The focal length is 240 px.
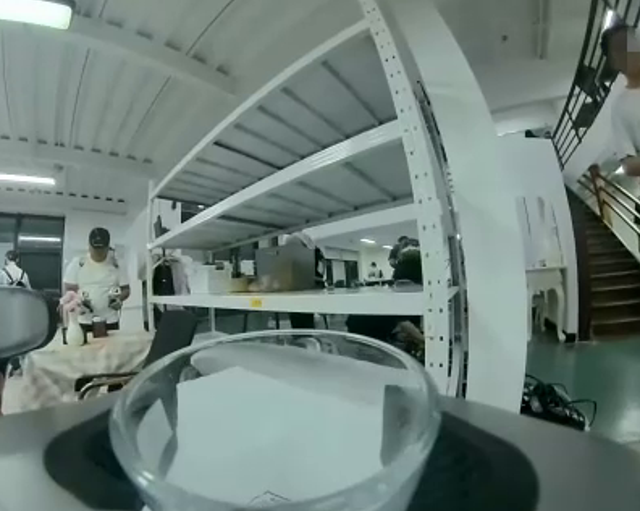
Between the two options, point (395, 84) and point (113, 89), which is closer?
point (395, 84)

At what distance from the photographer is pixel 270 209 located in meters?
1.15

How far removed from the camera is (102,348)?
0.99 meters

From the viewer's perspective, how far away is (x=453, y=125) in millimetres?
856

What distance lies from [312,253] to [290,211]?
0.31m

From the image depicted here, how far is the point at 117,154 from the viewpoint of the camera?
240.6 centimetres

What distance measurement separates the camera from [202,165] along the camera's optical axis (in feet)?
4.46

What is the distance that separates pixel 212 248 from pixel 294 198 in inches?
48.88

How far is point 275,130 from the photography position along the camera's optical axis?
1148mm

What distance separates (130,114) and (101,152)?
0.97 metres

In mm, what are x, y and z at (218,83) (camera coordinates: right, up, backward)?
(-772, 1417, -1657)

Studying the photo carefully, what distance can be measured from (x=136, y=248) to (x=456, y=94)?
5141 mm

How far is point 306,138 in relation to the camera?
126.3 centimetres

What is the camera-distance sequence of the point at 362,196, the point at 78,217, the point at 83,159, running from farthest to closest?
1. the point at 78,217
2. the point at 83,159
3. the point at 362,196

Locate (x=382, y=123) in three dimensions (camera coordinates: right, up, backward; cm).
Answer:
(33.0, 67.3, -118.2)

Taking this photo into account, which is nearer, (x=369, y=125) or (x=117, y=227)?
(x=369, y=125)

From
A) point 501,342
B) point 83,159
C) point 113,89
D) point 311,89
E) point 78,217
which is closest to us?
point 501,342

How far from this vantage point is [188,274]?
5.748 feet

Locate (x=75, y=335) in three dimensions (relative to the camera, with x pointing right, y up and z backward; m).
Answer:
(-1.324, -0.431, -0.899)

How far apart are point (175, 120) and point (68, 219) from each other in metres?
3.26

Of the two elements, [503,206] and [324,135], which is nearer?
[503,206]

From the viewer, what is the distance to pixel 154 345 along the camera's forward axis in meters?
0.93

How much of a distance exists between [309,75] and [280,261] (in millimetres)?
826
